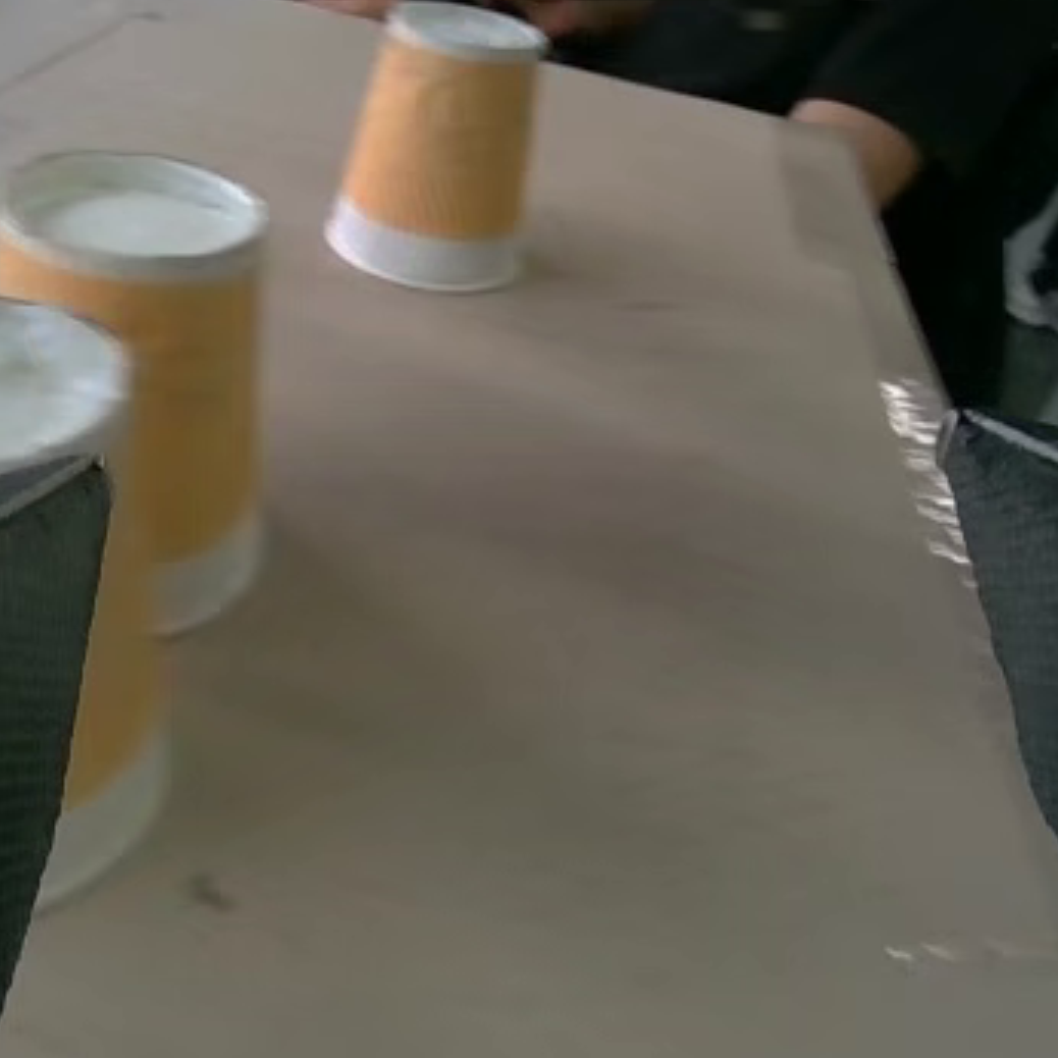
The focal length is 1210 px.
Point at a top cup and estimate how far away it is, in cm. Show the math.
Pixel: (432, 188)
Endpoints: (418, 284), (453, 8)
Span in pixels = sqrt((453 - 418)^2 + (284 - 8)^2) = 278 px
True span ≈ 9.1 cm
Depth = focal length * true span / span in pixels = 1210 * 9.1 / 278 = 39.6 cm
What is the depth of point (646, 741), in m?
0.25
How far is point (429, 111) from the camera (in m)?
0.38
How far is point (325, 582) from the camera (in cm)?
27.4
